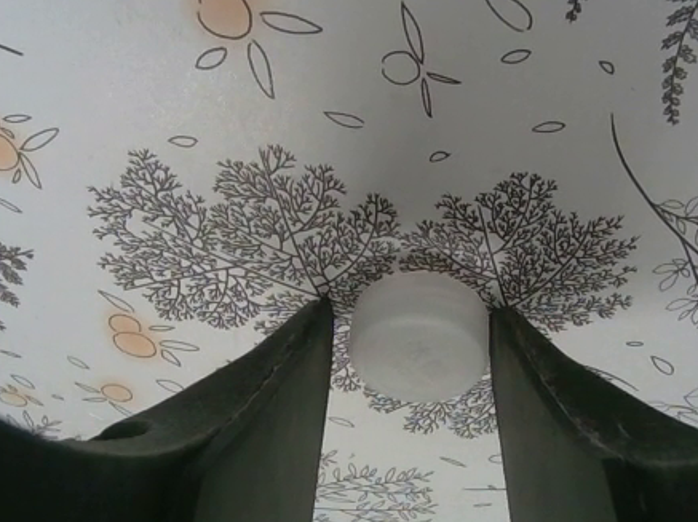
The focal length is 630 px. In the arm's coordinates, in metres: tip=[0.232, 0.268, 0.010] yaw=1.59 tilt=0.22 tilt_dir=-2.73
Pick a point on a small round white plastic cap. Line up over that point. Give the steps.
Small round white plastic cap: pixel (419, 326)
Going straight down, the gripper lands at: (409, 316)
Gap right in the image ≈ 0.003 m
Gap up in the image ≈ 0.005 m
Image right, in the arm's axes = (cos(yaw), sin(yaw)) = (cos(1.59), sin(1.59)) = (-0.019, 1.000)
Image up, in the arm's axes = (-sin(yaw), cos(yaw)) = (-1.000, -0.019)
Move = gap right * image right + gap up * image up = 0.003 * (-0.019, 1.000) + 0.005 * (-1.000, -0.019) = (-0.005, 0.003) m
New position = tip + move = (0.232, 0.268) + (-0.005, 0.003) = (0.227, 0.271) m
Distance to move = sqrt((-0.005)^2 + 0.003^2) = 0.006 m
Lined up to begin with (within 0.02 m)? 0.006 < 0.02, so yes
